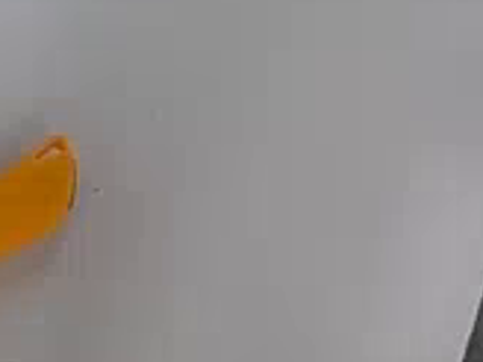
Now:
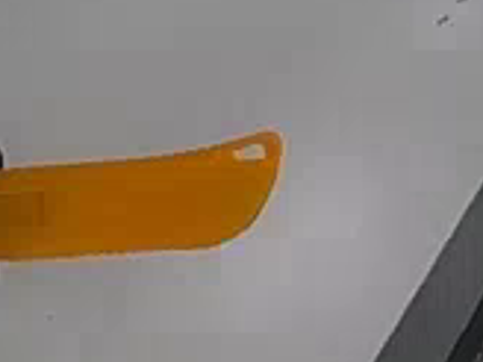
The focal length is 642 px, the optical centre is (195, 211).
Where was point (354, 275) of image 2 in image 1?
[456, 104]
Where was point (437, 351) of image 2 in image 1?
out of view
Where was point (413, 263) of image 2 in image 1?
out of view
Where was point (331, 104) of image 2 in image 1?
out of view
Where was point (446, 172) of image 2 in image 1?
out of view
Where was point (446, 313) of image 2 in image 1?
out of view
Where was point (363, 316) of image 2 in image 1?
out of view
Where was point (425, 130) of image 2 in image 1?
out of view
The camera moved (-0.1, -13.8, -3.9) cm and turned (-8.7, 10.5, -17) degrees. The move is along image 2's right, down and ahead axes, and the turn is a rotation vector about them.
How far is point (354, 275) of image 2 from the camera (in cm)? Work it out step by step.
Same point in image 1: (456, 104)
Lens distortion: small
With the camera's turn undone = (456, 104) rotated by (8.7, -10.5, 17) degrees = (366, 74)
Shift in y = 74 - 275 = -201 px
Pixels from centre = 74 - 211 = -137 px
Depth = (focal length × move down - pixels from centre × move ahead) / shift = (642 × (-13.8) - (-137) × (-3.9)) / (-201) = (-8859.6 - 534.3) / (-201) = -9393.9 / (-201) = 46.7 cm
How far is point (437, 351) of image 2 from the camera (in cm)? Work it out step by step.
Same point in image 1: out of view, so can't triangulate
Estimated depth ≈ 186.0 cm
